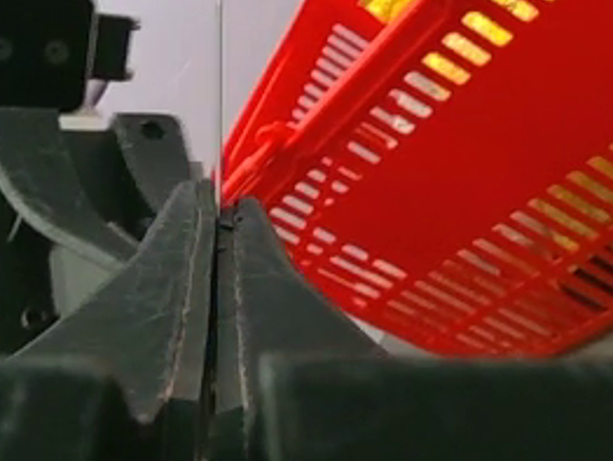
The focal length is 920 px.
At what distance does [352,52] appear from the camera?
749 mm

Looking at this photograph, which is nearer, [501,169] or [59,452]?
[59,452]

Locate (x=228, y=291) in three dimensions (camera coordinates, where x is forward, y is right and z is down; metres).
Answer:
(0.103, -0.009, 0.006)

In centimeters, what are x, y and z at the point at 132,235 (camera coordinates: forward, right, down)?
(23.0, -4.4, 0.1)

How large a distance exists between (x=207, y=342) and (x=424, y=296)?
0.493 meters

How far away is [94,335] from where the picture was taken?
0.289ft

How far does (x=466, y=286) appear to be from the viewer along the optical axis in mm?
559

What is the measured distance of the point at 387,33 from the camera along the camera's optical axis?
409mm

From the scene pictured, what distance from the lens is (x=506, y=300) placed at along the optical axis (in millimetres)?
558

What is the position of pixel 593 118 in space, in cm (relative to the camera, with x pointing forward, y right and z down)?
(43.3, 13.3, -5.3)

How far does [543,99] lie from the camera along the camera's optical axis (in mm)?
431

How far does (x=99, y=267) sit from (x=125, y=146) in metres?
0.064

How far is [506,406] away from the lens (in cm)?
3.6

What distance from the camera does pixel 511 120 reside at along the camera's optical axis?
0.445 meters

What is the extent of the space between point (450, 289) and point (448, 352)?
0.068 m

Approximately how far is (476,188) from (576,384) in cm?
46.0

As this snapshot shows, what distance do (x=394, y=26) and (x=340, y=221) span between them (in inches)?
6.18

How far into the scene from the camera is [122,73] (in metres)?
0.308

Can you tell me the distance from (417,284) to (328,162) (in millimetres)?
113
